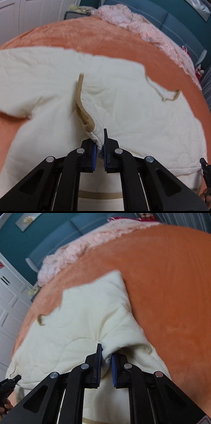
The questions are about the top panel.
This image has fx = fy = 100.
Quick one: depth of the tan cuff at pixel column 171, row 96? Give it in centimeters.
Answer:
Close to 29.5 centimeters.
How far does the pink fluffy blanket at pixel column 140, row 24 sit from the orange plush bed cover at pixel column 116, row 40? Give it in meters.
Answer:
That's roughly 0.737 meters.
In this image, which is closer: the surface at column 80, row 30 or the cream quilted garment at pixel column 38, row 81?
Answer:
The cream quilted garment at pixel column 38, row 81 is closest.
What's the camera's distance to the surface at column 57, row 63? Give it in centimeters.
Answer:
That's 17.4 centimeters.
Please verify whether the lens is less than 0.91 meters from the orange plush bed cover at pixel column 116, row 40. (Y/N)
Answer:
Y
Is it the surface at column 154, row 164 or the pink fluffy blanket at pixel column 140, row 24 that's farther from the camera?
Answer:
That's the pink fluffy blanket at pixel column 140, row 24.
